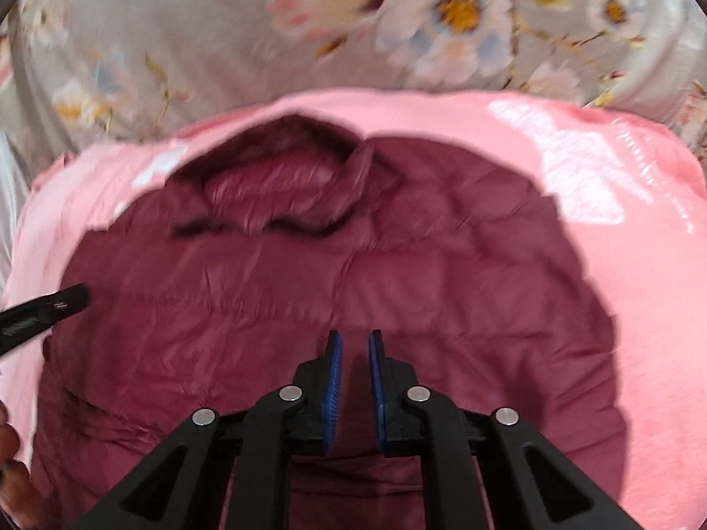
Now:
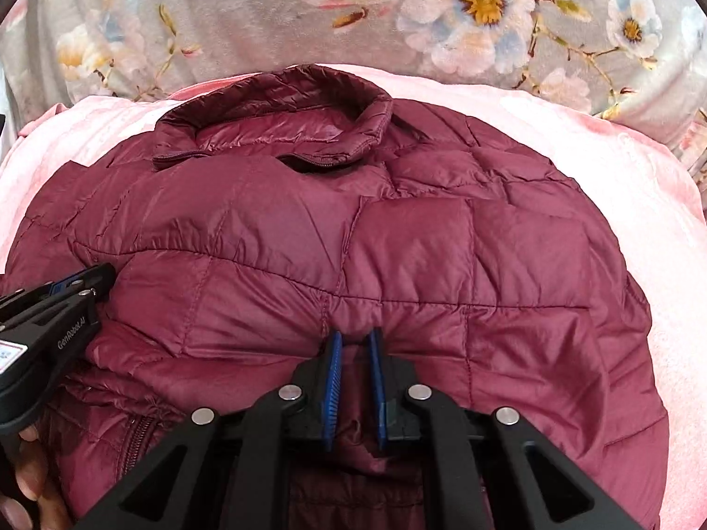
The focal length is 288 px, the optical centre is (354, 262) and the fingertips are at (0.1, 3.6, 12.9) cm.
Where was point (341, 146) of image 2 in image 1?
[326, 207]
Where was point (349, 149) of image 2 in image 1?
[334, 209]
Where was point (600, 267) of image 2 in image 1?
[561, 297]
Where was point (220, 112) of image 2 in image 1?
[221, 164]
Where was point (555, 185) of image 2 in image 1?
[525, 217]
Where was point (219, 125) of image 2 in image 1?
[223, 173]
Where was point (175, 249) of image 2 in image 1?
[196, 308]
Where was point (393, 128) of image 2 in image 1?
[377, 168]
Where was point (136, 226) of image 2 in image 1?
[162, 291]
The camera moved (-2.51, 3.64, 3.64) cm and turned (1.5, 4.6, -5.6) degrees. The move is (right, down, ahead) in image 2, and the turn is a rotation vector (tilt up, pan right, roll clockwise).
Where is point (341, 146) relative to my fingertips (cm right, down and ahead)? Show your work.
In image 1: (326, 207)
Lens distortion: too large to triangulate
Estimated depth ~ 17.5 cm
Right of the camera ~ -0.9 cm
Down from the camera ~ -7.5 cm
From the fingertips = (right, down, depth) - fingertips = (-0.9, -7.5, 17.5) - (0.1, 3.6, 12.9) = (-1.0, -11.1, 4.6) cm
Is that point where the fingertips would close? no
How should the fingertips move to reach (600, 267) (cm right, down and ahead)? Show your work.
In image 1: (561, 297)
Lens distortion: too large to triangulate
Estimated depth ~ 12.6 cm
Right of the camera ~ 14.8 cm
Down from the camera ~ 0.3 cm
From the fingertips = (right, down, depth) - fingertips = (14.8, 0.3, 12.6) - (0.1, 3.6, 12.9) = (14.7, -3.3, -0.3) cm
Is that point where the fingertips would close? no
